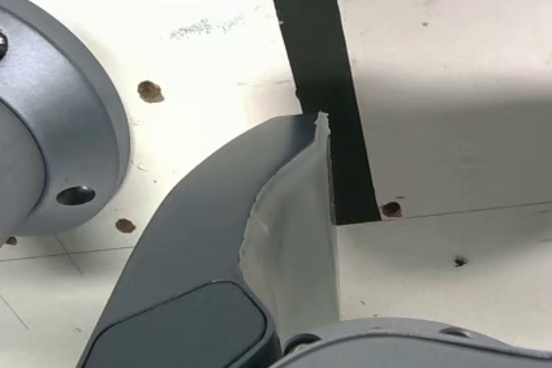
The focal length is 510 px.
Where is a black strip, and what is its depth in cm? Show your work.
Pixel: (306, 22)
Edge pixels: (284, 42), (341, 28)
Apparent size = √((341 − 284)² + (42 − 28)²) = 59 px
Actual size ≈ 1.9 cm
Depth = focal length × actual size / apparent size = 510 × 1.9 / 59 = 16.4 cm
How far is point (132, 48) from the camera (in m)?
0.173
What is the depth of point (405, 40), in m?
0.166
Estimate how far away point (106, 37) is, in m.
0.171
